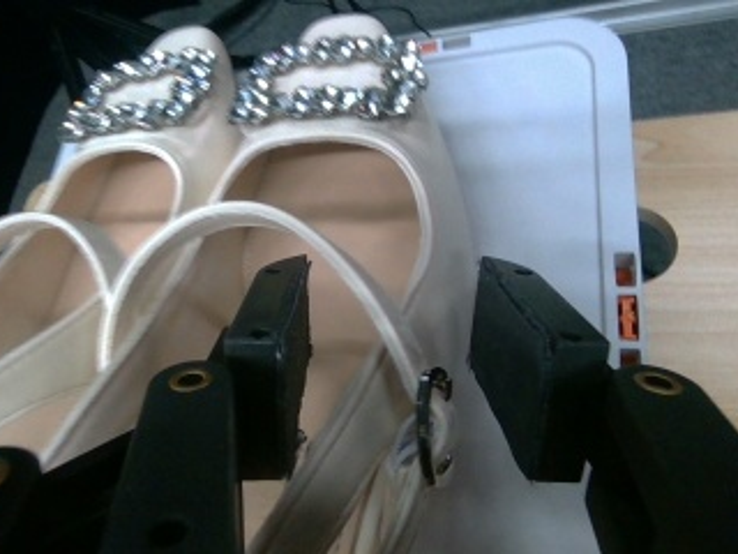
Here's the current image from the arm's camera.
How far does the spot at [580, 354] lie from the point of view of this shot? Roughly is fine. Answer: The depth is 3 in.
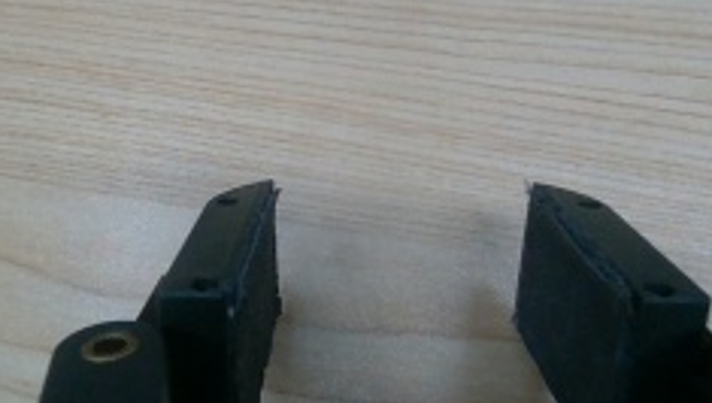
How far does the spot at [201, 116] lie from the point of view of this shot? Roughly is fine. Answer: The depth is 5 in.
